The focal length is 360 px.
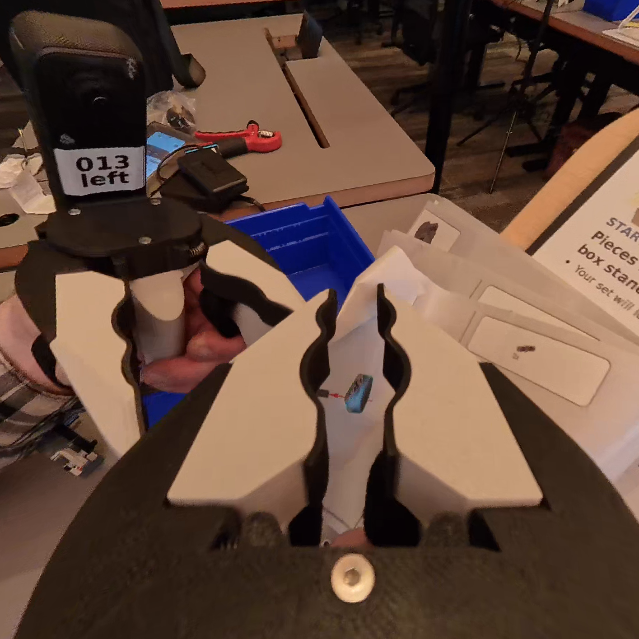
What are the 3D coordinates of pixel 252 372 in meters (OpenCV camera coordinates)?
(-0.016, 0.013, 0.092)

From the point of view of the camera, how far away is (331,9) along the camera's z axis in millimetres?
4057

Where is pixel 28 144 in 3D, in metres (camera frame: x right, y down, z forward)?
(-0.546, -0.332, 0.765)

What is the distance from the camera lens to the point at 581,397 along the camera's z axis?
4.44 inches

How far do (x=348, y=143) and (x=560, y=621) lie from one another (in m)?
0.78

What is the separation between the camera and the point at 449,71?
0.73 m

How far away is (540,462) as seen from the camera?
2.55 inches

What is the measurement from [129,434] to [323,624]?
10.5 centimetres

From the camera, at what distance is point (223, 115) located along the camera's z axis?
2.747ft

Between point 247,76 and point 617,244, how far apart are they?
3.584 ft

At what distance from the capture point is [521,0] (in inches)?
67.17

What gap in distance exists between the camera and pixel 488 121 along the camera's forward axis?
2.34 metres

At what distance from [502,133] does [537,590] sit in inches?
109.32

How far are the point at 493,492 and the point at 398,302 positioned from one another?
0.07 meters

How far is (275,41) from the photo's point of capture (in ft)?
3.96

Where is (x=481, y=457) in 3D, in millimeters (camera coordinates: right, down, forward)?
(32, 27, 67)

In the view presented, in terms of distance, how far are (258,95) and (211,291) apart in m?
0.87

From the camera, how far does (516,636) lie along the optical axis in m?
0.04
